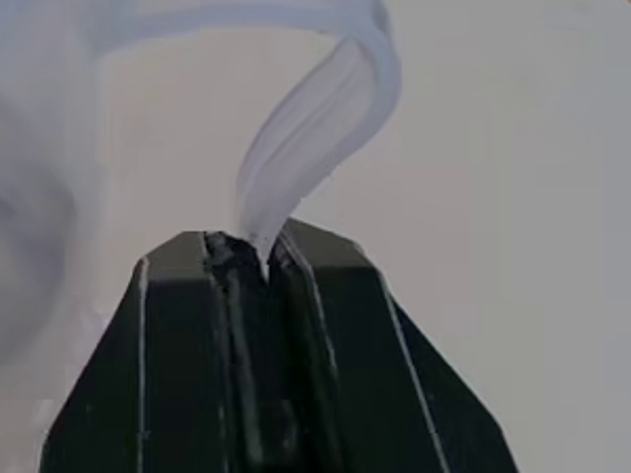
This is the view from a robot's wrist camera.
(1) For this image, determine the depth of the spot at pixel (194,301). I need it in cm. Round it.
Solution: 7cm.
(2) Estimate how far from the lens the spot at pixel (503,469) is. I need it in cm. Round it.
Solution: I'd estimate 6cm.
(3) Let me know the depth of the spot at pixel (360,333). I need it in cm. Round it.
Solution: Roughly 7cm from the viewpoint.
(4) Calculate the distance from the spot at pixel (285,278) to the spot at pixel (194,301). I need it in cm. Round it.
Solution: approx 1cm
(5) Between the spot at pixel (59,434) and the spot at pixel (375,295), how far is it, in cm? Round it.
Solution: That's roughly 3cm.
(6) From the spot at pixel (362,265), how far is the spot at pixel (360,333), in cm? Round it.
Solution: It's about 1cm.
